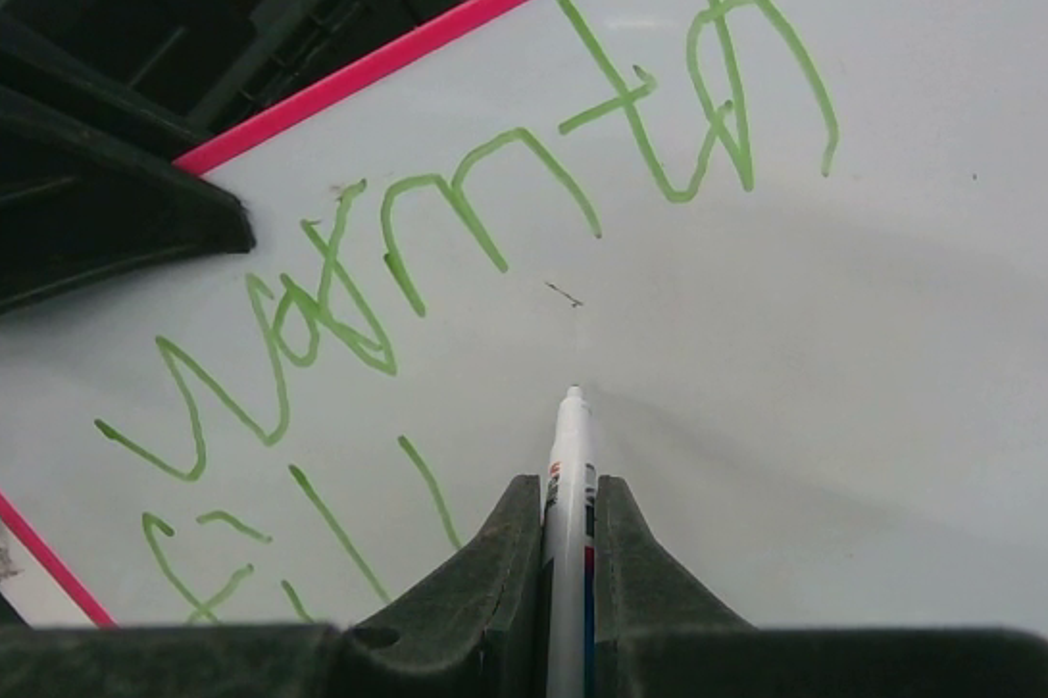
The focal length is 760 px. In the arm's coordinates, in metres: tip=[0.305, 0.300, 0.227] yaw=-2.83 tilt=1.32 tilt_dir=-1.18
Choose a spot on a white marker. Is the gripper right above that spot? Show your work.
White marker: at (573, 477)
Going straight down, the gripper lands at: (576, 496)
Error right in the image ~ 0.003 m
Error up in the image ~ 0.001 m
Image right, in the arm's axes = (cos(yaw), sin(yaw)) = (cos(-2.83), sin(-2.83)) = (-0.952, -0.307)
Image up, in the arm's axes = (-sin(yaw), cos(yaw)) = (0.307, -0.952)
Move = error right * image right + error up * image up = 0.003 * (-0.952, -0.307) + 0.001 * (0.307, -0.952) = (-0.003, -0.002) m
Target = tip + move = (0.305, 0.300) + (-0.003, -0.002) = (0.302, 0.298) m
Distance to move = sqrt((-0.003)**2 + (-0.002)**2) = 0.004 m
Lined up (within 0.02 m)? 0.004 < 0.02, so yes
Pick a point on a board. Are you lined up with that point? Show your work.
Board: at (847, 208)
Going straight down, the gripper lands at: (576, 496)
Error right in the image ~ 0.061 m
Error up in the image ~ 0.068 m
Image right, in the arm's axes = (cos(yaw), sin(yaw)) = (cos(-2.83), sin(-2.83)) = (-0.952, -0.307)
Image up, in the arm's axes = (-sin(yaw), cos(yaw)) = (0.307, -0.952)
Move = error right * image right + error up * image up = 0.061 * (-0.952, -0.307) + 0.068 * (0.307, -0.952) = (-0.037, -0.083) m
Target = tip + move = (0.305, 0.300) + (-0.037, -0.083) = (0.268, 0.217) m
Distance to move = sqrt((-0.037)**2 + (-0.083)**2) = 0.091 m
Lined up (within 0.02 m)? 0.091 >= 0.02, so no
